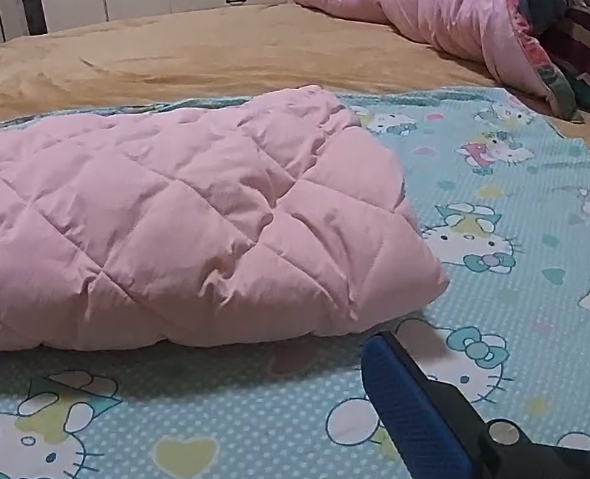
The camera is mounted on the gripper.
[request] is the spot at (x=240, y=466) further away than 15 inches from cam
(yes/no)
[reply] No
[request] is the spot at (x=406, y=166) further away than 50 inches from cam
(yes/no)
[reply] No
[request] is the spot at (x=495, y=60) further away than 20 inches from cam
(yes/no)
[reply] Yes
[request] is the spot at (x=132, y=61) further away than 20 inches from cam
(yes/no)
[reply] Yes
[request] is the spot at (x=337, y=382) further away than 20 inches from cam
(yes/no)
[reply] No
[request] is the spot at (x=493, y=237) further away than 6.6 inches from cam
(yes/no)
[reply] Yes
